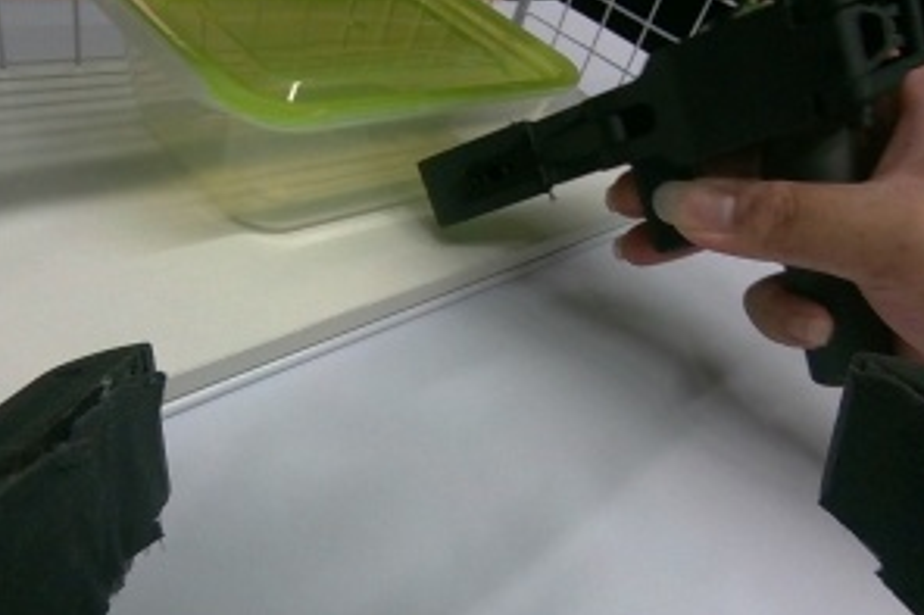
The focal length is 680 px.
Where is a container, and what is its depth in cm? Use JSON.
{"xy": [316, 76], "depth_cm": 19.8}
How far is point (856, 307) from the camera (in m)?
0.196
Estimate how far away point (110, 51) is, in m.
0.270
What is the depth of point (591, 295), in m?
0.273
